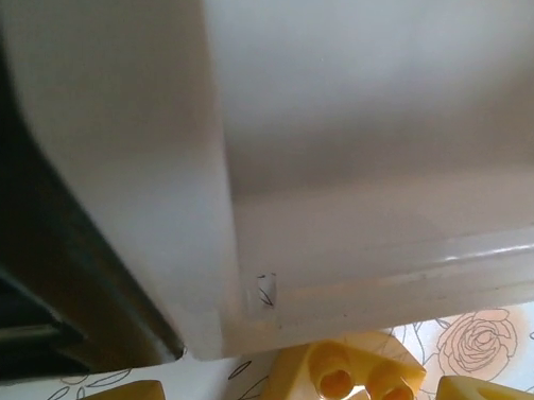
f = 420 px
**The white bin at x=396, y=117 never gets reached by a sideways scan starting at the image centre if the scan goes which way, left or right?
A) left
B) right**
A)

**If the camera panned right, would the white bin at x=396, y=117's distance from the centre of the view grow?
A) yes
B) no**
B)

